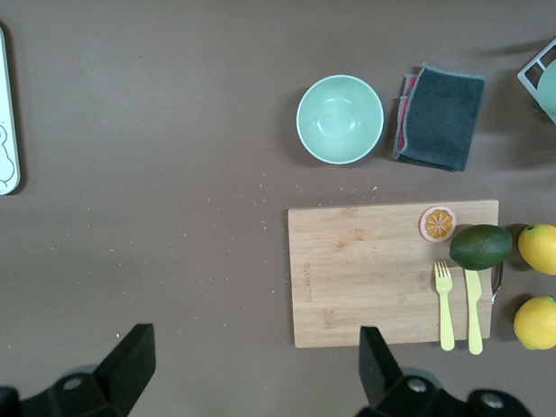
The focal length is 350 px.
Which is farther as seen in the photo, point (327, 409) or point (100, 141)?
point (327, 409)

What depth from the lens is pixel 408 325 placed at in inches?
22.70

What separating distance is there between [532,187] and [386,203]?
0.763ft

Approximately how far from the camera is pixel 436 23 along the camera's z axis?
1.650 ft

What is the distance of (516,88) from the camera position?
515 millimetres

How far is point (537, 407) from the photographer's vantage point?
0.61 m

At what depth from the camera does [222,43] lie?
0.52m

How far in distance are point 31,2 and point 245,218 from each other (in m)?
0.45

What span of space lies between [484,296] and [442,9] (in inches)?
17.71

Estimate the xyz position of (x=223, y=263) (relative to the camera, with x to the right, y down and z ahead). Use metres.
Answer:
(-0.091, 0.090, 0.581)

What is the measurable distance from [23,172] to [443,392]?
0.66 meters

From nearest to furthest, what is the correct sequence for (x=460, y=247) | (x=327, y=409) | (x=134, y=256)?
(x=460, y=247)
(x=134, y=256)
(x=327, y=409)

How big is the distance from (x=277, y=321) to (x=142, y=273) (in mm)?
241

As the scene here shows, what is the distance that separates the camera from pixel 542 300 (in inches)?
21.46

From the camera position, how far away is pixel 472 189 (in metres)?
0.55

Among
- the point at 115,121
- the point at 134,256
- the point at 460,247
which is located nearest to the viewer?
the point at 460,247

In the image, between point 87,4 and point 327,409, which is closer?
point 87,4

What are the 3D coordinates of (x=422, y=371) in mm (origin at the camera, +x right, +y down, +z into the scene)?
(254, 287, 606)

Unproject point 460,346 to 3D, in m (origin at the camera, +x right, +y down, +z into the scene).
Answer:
(0.316, 0.239, 0.596)

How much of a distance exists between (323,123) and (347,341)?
36.1 cm

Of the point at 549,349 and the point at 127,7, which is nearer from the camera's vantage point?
the point at 127,7

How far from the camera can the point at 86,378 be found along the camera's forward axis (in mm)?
112

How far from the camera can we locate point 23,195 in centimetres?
56.9
